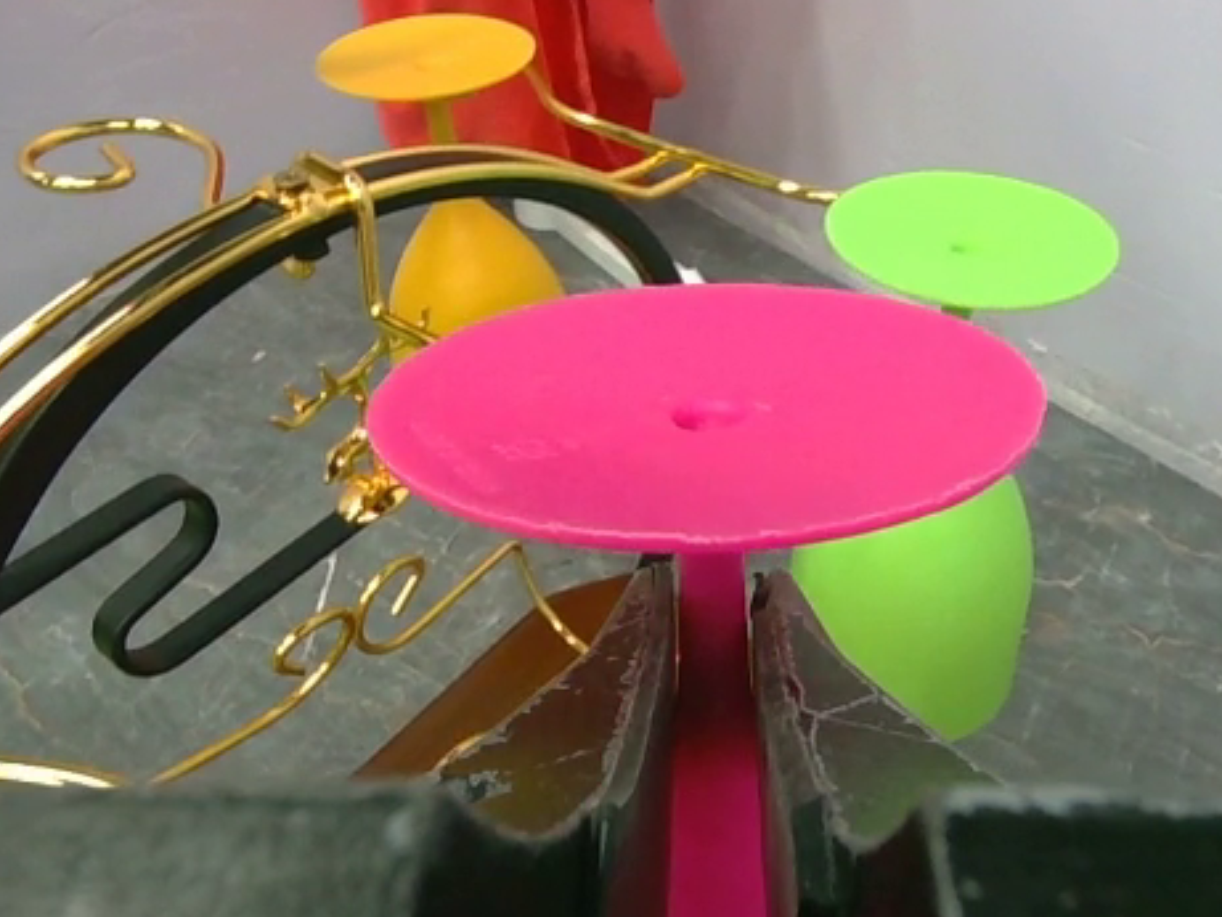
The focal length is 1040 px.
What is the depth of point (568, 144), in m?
0.614
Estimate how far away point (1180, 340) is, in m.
0.523
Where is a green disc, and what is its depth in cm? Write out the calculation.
Pixel: (979, 242)
Edges: (827, 230), (1118, 251)
Apparent size = sqrt((1118 - 827)**2 + (251 - 230)**2) = 292 px
Real size ~ 7.3 cm
Distance = focal length * real size / apparent size = 1040 * 7.3 / 292 = 26.0 cm
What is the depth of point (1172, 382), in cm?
54.0
